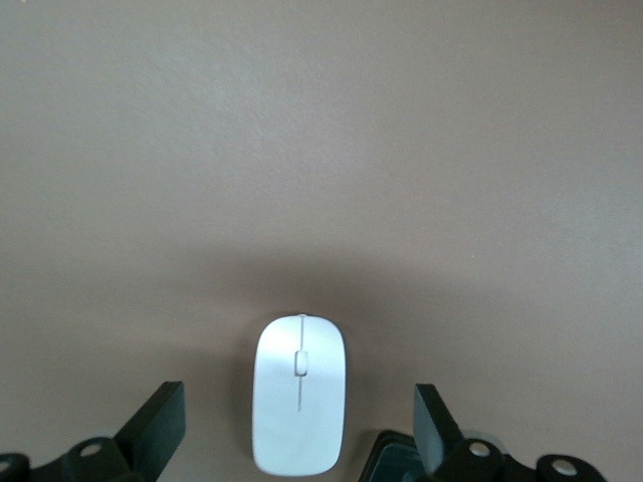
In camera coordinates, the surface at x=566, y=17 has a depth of 0.250 m.
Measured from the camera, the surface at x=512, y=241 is 0.267 m away.
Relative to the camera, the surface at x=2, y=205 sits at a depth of 0.238 m.
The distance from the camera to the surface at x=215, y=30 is 0.235 m.
